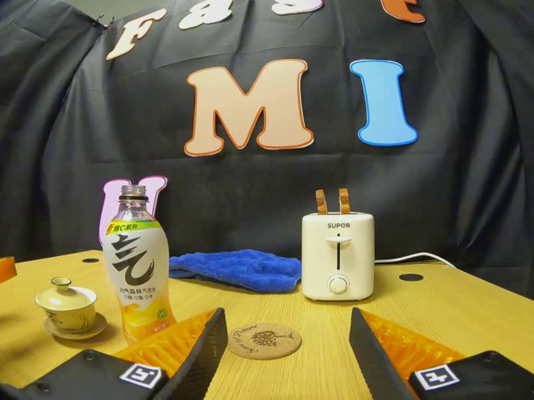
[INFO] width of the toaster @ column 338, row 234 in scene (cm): 12.6
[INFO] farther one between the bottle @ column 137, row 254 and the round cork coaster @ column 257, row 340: round cork coaster
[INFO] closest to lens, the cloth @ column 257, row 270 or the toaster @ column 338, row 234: toaster
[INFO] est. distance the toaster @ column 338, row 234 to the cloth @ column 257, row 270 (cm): 22.3
